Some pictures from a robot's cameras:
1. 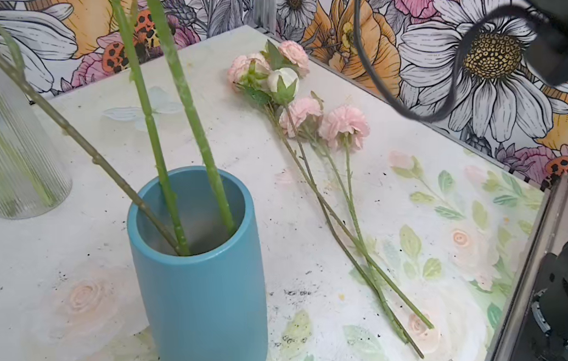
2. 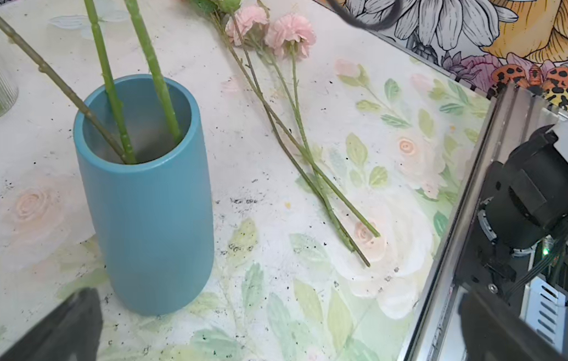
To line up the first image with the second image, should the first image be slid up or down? Up.
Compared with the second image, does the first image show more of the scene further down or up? Up.
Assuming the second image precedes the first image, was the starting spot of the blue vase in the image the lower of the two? No.
